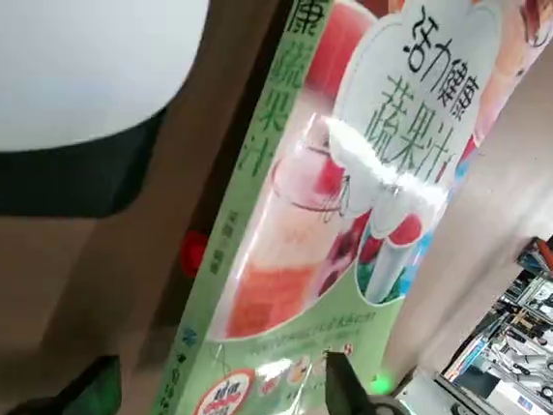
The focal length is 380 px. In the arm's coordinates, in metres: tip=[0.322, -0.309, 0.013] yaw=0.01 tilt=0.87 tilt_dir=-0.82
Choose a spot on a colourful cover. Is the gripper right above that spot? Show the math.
Colourful cover: at (361, 139)
Going straight down, the gripper lands at: (225, 359)
Gap right in the picture ~ 0.063 m
Gap up in the picture ~ 0.079 m
Picture right, in the arm's axes = (cos(yaw), sin(yaw)) = (cos(0.01), sin(0.01)) = (1.000, 0.010)
Picture up, in the arm's axes = (-sin(yaw), cos(yaw)) = (-0.010, 1.000)
Move = gap right * picture right + gap up * picture up = 0.063 * (1.000, 0.010) + 0.079 * (-0.010, 1.000) = (0.062, 0.080) m
Target = tip + move = (0.322, -0.309) + (0.062, 0.080) = (0.384, -0.229) m
Length of the move = sqrt(0.062**2 + 0.080**2) = 0.101 m
Lined up (within 0.02 m)? 0.101 >= 0.02, so no
